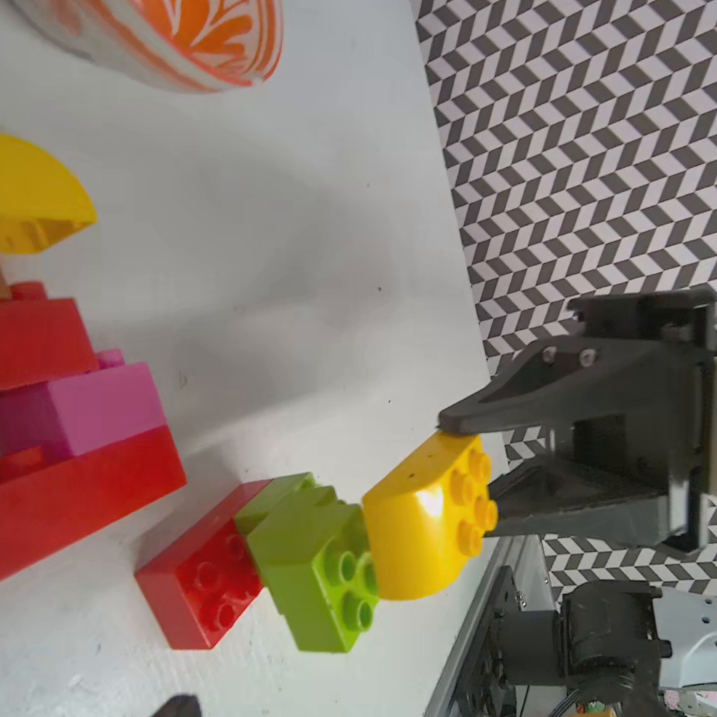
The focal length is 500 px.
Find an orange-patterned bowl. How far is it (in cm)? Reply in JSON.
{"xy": [163, 5], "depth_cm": 20.0}
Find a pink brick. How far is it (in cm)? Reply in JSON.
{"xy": [73, 415], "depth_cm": 13.4}
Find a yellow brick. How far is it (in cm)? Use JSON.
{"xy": [428, 508], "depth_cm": 14.5}
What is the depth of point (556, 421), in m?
0.177
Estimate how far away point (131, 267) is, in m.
0.195
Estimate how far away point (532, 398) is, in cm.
17.7
